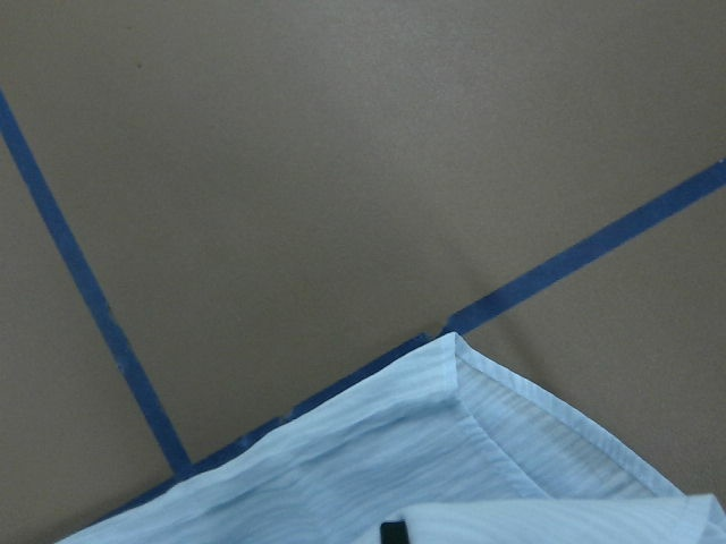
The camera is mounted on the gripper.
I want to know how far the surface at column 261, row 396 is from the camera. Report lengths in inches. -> 9.1 inches or so.
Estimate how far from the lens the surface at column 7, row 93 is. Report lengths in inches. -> Estimated at 10.4 inches.
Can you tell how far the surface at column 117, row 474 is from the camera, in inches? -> The depth is 9.2 inches.
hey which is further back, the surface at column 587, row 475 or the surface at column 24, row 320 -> The surface at column 24, row 320 is farther.
